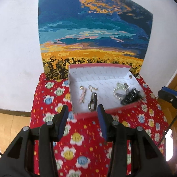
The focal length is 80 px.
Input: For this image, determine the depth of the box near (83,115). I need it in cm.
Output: Roughly 23 cm from the viewpoint.
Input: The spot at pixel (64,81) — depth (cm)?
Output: About 34 cm from the camera.
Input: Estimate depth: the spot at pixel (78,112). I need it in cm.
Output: It's roughly 26 cm from the lens.
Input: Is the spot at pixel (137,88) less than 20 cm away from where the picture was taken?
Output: no
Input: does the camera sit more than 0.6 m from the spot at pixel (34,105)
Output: no
